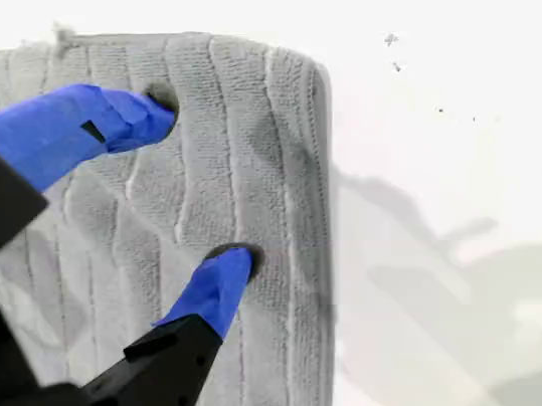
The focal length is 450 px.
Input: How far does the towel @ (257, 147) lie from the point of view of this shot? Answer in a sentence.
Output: The depth of the towel @ (257, 147) is 16.4 cm.
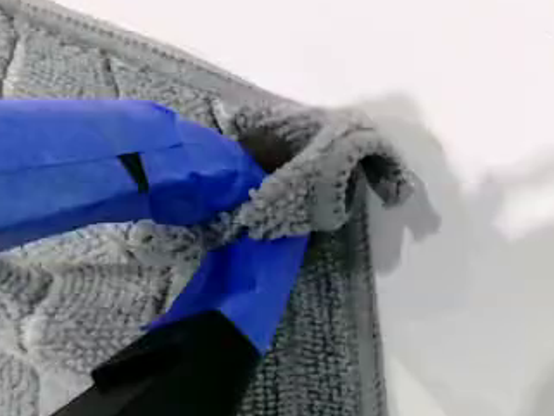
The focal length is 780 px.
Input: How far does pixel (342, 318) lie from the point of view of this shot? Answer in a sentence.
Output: The depth of pixel (342, 318) is 15.5 cm.
